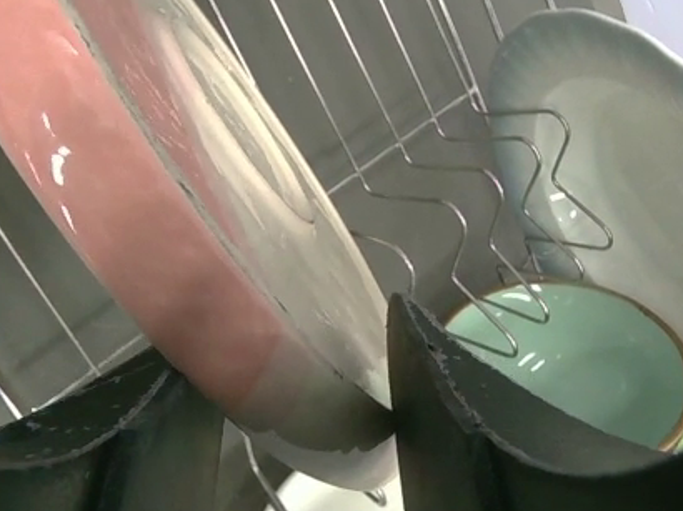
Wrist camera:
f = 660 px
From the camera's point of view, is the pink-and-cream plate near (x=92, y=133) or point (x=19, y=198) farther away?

Point (x=19, y=198).

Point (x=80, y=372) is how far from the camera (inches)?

10.5 inches.

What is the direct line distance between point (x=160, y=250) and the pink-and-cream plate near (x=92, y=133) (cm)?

1.7 centimeters.

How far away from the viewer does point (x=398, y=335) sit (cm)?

12.3 centimeters.

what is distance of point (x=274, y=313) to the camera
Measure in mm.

97 millimeters.

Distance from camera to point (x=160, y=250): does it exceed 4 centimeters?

Yes.

